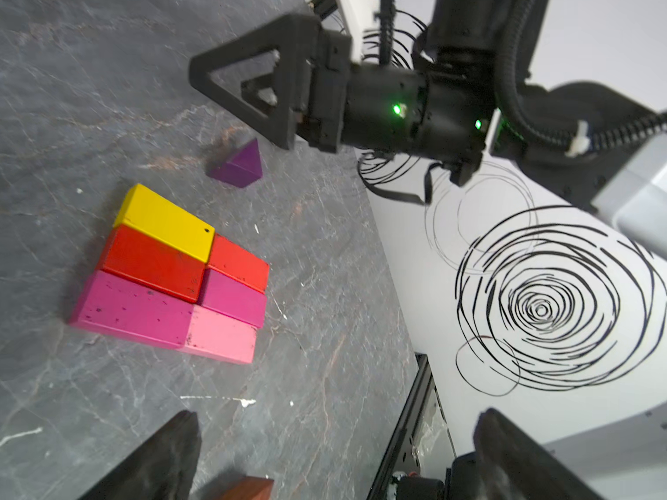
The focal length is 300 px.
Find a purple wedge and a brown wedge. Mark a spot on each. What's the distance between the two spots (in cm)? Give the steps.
Purple wedge: at (237, 164), depth ~ 26.1 cm
Brown wedge: at (241, 498), depth ~ 19.9 cm
Offset in the image plane ~ 22.9 cm
Depth offset = 26.1 - 19.9 = 6.2 cm
Total distance = sqrt(offset in the image plane**2 + depth offset**2) = sqrt(22.9**2 + 6.2**2) = 23.7 cm
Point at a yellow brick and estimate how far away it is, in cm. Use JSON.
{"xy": [165, 226], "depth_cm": 20.5}
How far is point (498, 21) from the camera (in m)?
0.184
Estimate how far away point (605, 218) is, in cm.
18.8
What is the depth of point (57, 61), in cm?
18.6
